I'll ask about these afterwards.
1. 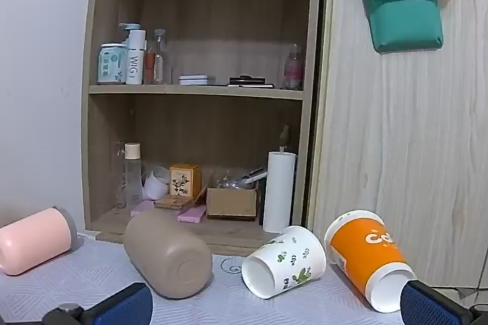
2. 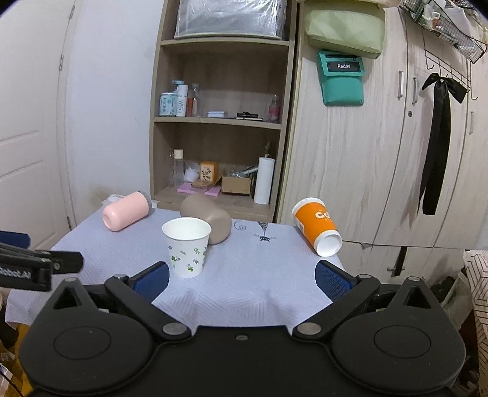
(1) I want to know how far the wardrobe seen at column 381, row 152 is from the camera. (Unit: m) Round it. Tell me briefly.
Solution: Roughly 0.62 m from the viewpoint.
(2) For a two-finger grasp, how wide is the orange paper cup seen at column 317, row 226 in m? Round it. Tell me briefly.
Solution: About 0.07 m, judging by the image.
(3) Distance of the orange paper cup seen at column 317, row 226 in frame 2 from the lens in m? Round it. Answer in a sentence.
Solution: The orange paper cup seen at column 317, row 226 in frame 2 sits about 0.44 m away.
